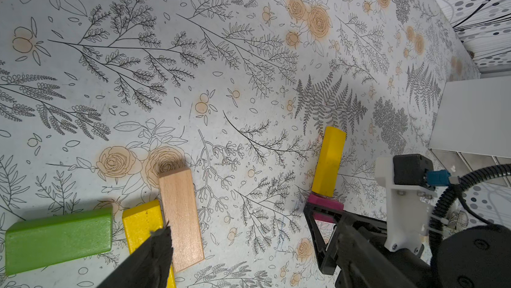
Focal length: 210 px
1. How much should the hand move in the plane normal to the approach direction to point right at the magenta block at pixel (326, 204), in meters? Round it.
Right 0.11 meters, down 0.14 meters.
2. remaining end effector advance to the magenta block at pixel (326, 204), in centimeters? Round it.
14 centimeters.
